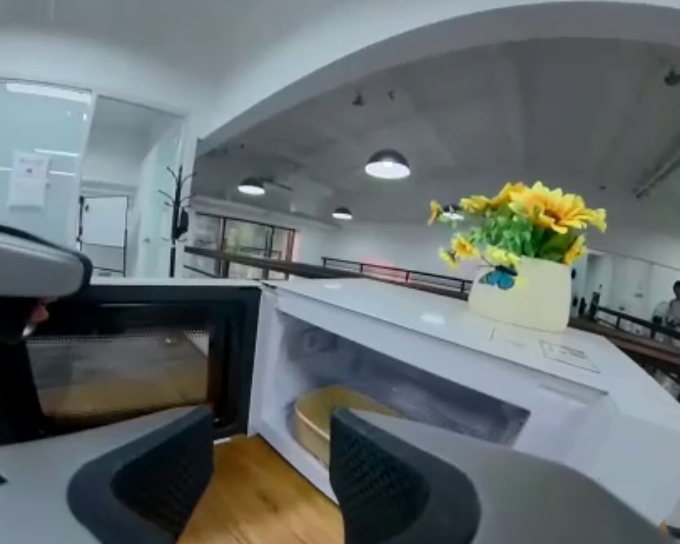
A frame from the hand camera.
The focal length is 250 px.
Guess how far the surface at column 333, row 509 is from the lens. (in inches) 9.5in
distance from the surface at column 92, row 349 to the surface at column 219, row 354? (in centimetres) 14.9cm
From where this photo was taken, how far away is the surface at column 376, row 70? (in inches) 47.7in
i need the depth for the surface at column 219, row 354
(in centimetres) 27.7cm
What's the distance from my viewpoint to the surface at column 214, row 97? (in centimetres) 199.2cm
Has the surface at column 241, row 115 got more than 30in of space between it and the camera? Yes
